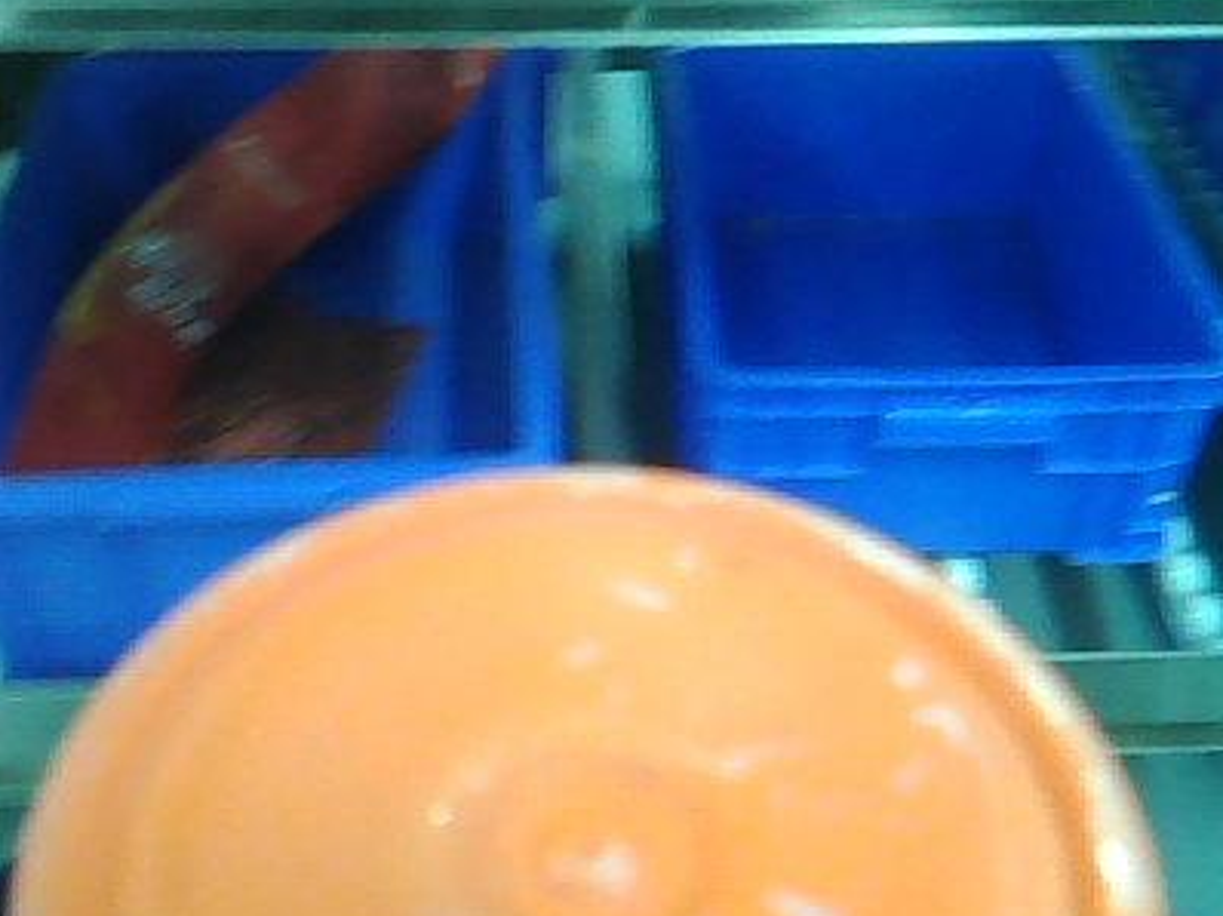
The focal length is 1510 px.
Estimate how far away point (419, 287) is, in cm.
120.8
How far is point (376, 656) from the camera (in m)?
0.10
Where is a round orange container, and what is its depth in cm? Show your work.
Location: (588, 852)
Endpoints: (16, 859), (1156, 859)
Size in the image = 1156 - 16 = 1140 px
True size ≈ 6.8 cm
Depth = focal length · true size / size in the image = 1510 · 6.8 / 1140 = 9.0 cm
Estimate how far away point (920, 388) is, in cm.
90.9
